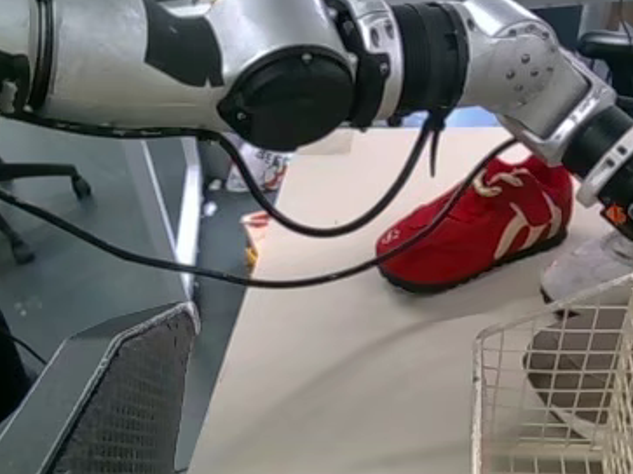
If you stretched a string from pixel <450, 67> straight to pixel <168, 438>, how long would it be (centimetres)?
31.9 cm
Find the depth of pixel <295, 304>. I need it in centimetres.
49.4 cm
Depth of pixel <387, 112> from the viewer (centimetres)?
37.3 cm
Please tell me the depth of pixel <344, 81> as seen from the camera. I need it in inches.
13.4 in
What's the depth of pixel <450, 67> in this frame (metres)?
0.372 m
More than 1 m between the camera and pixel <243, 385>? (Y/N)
N
